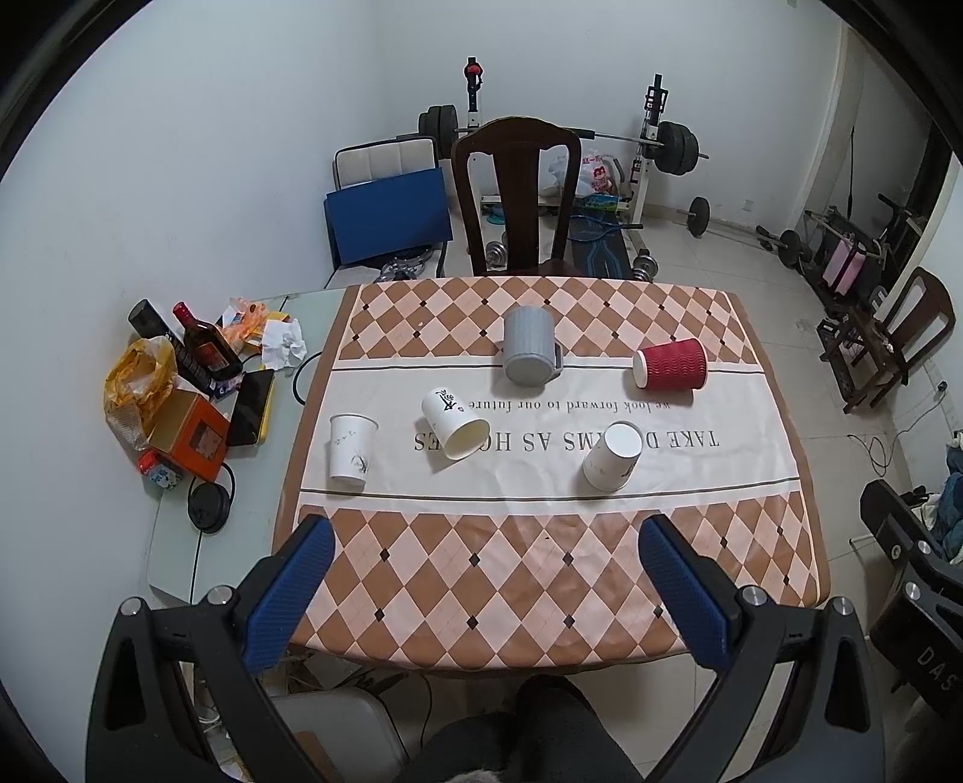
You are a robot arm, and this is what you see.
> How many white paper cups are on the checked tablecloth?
There are three white paper cups on the tablecloth.
> Check whether the width of the grey mug at (528, 354) is under 40 millimetres. Yes or no?
no
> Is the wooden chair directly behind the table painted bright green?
No, the wooden chair directly behind the table is dark brown rather than bright green.
> Let me know the depth of the red ribbed cup at (670, 365). Use millimetres. No need to be exact.
551
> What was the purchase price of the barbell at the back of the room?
The purchase price of the barbell cannot be determined from the photo.
> Range to the dark bottle at (202, 350)? Use millimetres. No need to be exact.
575
